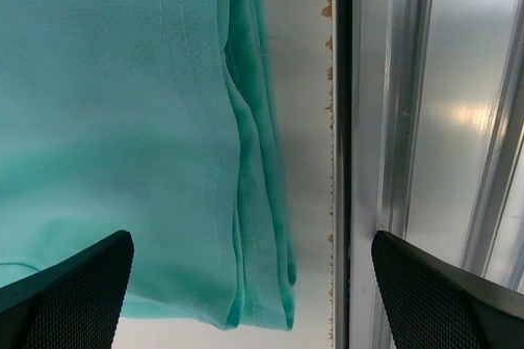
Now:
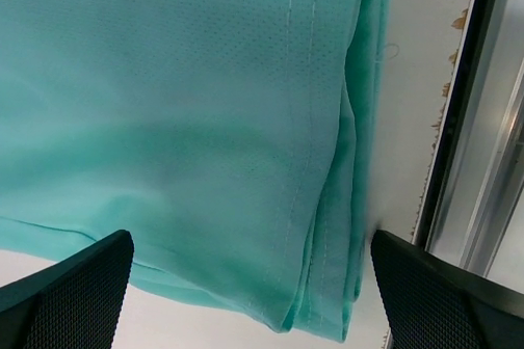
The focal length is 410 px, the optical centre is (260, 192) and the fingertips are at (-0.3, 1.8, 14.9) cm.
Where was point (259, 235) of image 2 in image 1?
[190, 236]
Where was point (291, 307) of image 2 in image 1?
[234, 303]
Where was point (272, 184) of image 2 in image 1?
[193, 184]
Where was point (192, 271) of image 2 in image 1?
[135, 284]
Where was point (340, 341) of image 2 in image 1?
[287, 329]
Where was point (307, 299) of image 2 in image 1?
[248, 294]
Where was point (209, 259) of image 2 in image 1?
[147, 267]
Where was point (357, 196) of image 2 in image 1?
[270, 183]
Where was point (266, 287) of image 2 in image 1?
[207, 287]
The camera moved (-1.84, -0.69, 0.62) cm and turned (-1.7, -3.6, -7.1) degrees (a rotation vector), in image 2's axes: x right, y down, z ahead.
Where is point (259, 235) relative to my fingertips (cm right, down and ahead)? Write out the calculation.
Same point in image 1: (190, 236)
Lens distortion: small
With the camera's turn undone = (190, 236) rotated by (1.7, 3.6, 7.1) degrees = (212, 216)
Disparity in x = 212 − 259 = -47 px
Pixels from centre = 212 − 260 = -48 px
Depth = (focal length × move right − pixels from centre × move ahead) / disparity = (410 × (-1.84) − (-48) × 0.62) / (-47) = (-754.4 − (-29.76)) / (-47) = -724.64 / (-47) = 15.4 cm
Right of the camera = (x − centre x) × depth / focal length = (259 − 260) × 15.4 / 410 = 0.0 cm
Down from the camera = (y − centre y) × depth / focal length = (235 − 192) × 15.4 / 410 = 1.6 cm
Offset = (right, down, depth) − fingertips = (0.0, 1.6, 15.4) − (-0.3, 1.8, 14.9) = (0.3, -0.2, 0.5) cm
Between the fingers? yes
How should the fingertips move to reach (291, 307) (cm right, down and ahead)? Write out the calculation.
Same point in image 1: (234, 303)
Lens distortion: small
With the camera's turn undone = (234, 303) rotated by (1.7, 3.6, 7.1) degrees = (247, 287)
Disparity in x = 247 − 291 = -44 px
Pixels from centre = 247 − 260 = -13 px
Depth = (focal length × move right − pixels from centre × move ahead) / disparity = (410 × (-1.84) − (-13) × 0.62) / (-44) = (-754.4 − (-8.06)) / (-44) = -746.34 / (-44) = 17.0 cm
Right of the camera = (x − centre x) × depth / focal length = (291 − 260) × 17.0 / 410 = 1.3 cm
Down from the camera = (y − centre y) × depth / focal length = (307 − 192) × 17.0 / 410 = 4.8 cm
Offset = (right, down, depth) − fingertips = (1.3, 4.8, 17.0) − (-0.3, 1.8, 14.9) = (1.6, 3.0, 2.1) cm
Between the fingers? no
